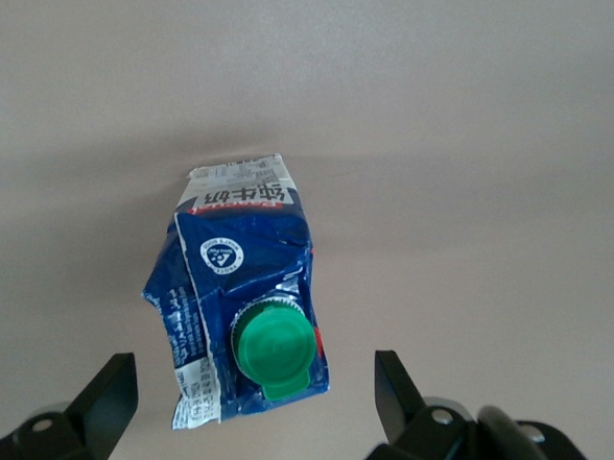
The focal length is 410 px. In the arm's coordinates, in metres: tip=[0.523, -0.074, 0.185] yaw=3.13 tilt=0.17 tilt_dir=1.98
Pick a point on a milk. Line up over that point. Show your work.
Milk: pixel (243, 273)
Spot straight below the gripper: (255, 358)
Offset right in the picture ≈ -0.003 m
Offset up in the picture ≈ 0.037 m
Picture right, in the arm's axes = (cos(yaw), sin(yaw)) = (cos(3.13), sin(3.13)) = (-1.000, 0.012)
Picture up, in the arm's axes = (-sin(yaw), cos(yaw)) = (-0.012, -1.000)
Move = offset right · picture right + offset up · picture up = -0.003 · (-1.000, 0.012) + 0.037 · (-0.012, -1.000) = (0.003, -0.037) m
New position = tip + move = (0.523, -0.074) + (0.003, -0.037) = (0.526, -0.111) m
Distance to move = √(0.003² + (-0.037)²) = 0.037 m
Lined up before the move (within 0.02 m)? 0.037 ≥ 0.02, so no
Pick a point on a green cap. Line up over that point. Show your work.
Green cap: pixel (272, 348)
Spot straight below the gripper: (255, 358)
Offset right in the picture ≈ 0.006 m
Offset up in the picture ≈ 0.012 m
Picture right, in the arm's axes = (cos(yaw), sin(yaw)) = (cos(3.13), sin(3.13)) = (-1.000, 0.012)
Picture up, in the arm's axes = (-sin(yaw), cos(yaw)) = (-0.012, -1.000)
Move = offset right · picture right + offset up · picture up = 0.006 · (-1.000, 0.012) + 0.012 · (-0.012, -1.000) = (-0.006, -0.012) m
New position = tip + move = (0.523, -0.074) + (-0.006, -0.012) = (0.517, -0.086) m
Distance to move = √((-0.006)² + (-0.012)²) = 0.013 m
Lined up before the move (within 0.02 m)? 0.013 < 0.02, so yes
